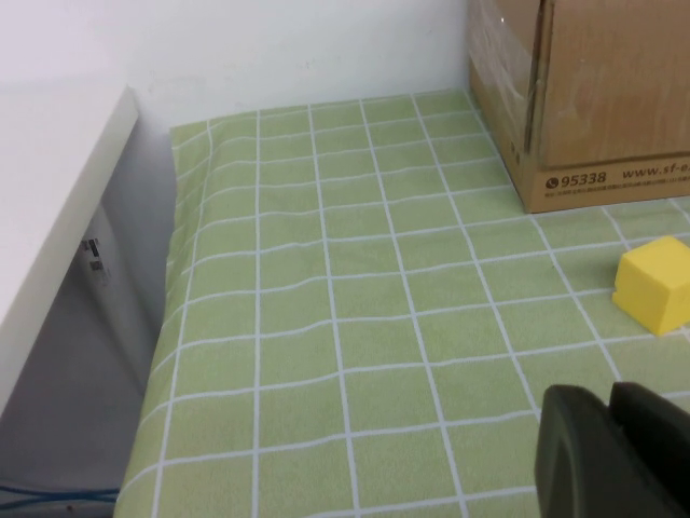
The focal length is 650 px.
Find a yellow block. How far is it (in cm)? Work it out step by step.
Pixel: (652, 280)
Edge pixels: (651, 243), (651, 331)
Span in pixels = 331 - 243 = 88 px
Physical span ≈ 5.0 cm
Depth = focal length * physical span / span in pixels = 650 * 5.0 / 88 = 36.9 cm
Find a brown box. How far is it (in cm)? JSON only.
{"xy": [580, 81], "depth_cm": 39.1}
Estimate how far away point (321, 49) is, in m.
0.608
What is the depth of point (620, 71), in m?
0.390
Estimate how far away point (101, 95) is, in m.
0.605
